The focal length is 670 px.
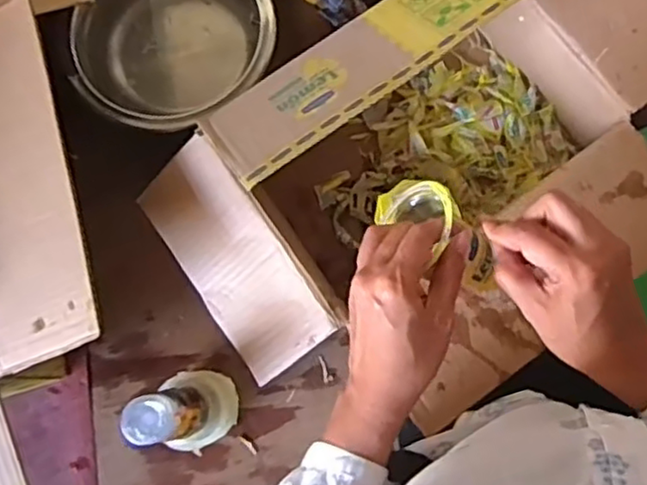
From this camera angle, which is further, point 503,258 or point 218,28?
point 218,28

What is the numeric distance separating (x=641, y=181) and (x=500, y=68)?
226mm

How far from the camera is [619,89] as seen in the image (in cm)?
61.9

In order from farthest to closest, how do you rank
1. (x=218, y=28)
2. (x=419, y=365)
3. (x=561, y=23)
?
(x=218, y=28), (x=561, y=23), (x=419, y=365)

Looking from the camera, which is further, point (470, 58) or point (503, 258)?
point (470, 58)

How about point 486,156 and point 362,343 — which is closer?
point 362,343

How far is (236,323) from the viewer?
66.5 centimetres

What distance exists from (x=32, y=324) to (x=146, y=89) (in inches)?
12.22

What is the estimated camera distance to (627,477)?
0.904ft

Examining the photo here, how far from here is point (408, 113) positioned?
73.9 centimetres

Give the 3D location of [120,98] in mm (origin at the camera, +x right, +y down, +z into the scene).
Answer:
(-226, -162, 778)

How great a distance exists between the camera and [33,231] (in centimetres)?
60.6

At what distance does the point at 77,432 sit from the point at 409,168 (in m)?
0.45

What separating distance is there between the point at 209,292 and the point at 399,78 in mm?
284

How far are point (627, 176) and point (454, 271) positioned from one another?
0.878 feet

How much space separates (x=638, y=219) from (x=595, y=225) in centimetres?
23.9

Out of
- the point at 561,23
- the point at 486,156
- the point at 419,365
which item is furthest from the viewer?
the point at 486,156

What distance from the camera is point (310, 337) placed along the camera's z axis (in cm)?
62.7

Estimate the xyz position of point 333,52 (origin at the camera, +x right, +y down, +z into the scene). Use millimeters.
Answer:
(10, -181, 636)

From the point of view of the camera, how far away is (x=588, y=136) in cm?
69.3

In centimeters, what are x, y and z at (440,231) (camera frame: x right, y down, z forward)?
(7.8, -0.7, 43.8)

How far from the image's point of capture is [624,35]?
624 mm

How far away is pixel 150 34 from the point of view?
80.9 centimetres
